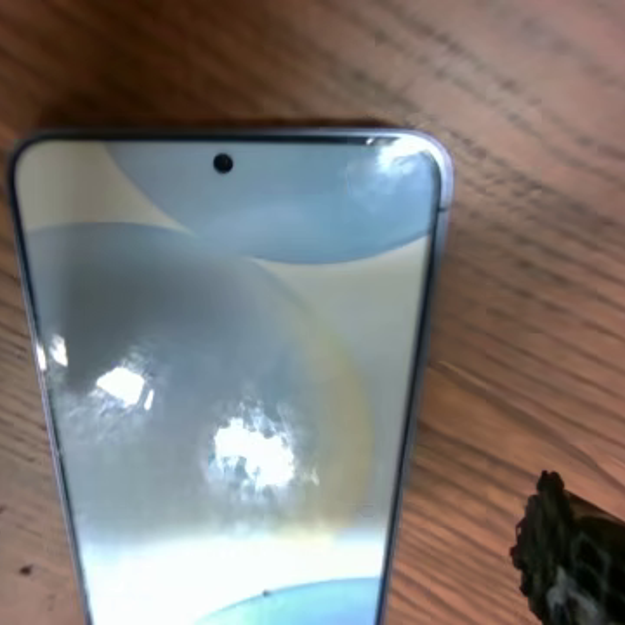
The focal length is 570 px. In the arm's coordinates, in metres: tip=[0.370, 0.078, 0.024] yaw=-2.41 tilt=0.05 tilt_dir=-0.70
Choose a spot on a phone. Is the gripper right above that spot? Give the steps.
Phone: pixel (226, 250)
Where the gripper would land: (261, 420)
Gap right in the picture ≈ -0.006 m
Gap up in the picture ≈ 0.038 m
Picture right, in the arm's axes = (cos(yaw), sin(yaw)) = (cos(-2.41), sin(-2.41)) = (-0.744, -0.668)
Picture up, in the arm's axes = (-sin(yaw), cos(yaw)) = (0.668, -0.744)
Move = gap right × picture right + gap up × picture up = -0.006 × (-0.744, -0.668) + 0.038 × (0.668, -0.744) = (0.030, -0.024) m
New position = tip + move = (0.370, 0.078) + (0.030, -0.024) = (0.400, 0.054) m
Length of the move = √(0.030² + (-0.024)²) = 0.038 m
Lined up (within 0.02 m)? 0.038 ≥ 0.02, so no
